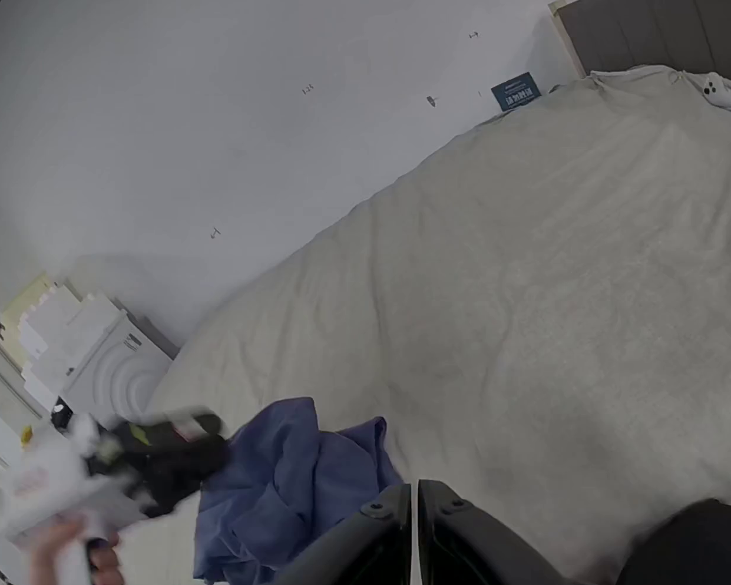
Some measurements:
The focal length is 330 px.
**camera to the surface at 605,525 longer than camera to the surface at 168,356?
A) Yes B) No**
B) No

**Please compute the straight-line distance between the surface at 700,424 and the surface at 622,528.
A) 53 millimetres B) 85 millimetres**
B) 85 millimetres

**State how much farther from the camera the surface at 574,503 is than the surface at 669,496.
A) 8 millimetres B) 18 millimetres C) 39 millimetres**
C) 39 millimetres

**I'd like the distance from the camera to the surface at 340,312.
A) 549 millimetres B) 117 millimetres C) 328 millimetres D) 196 millimetres**
A) 549 millimetres

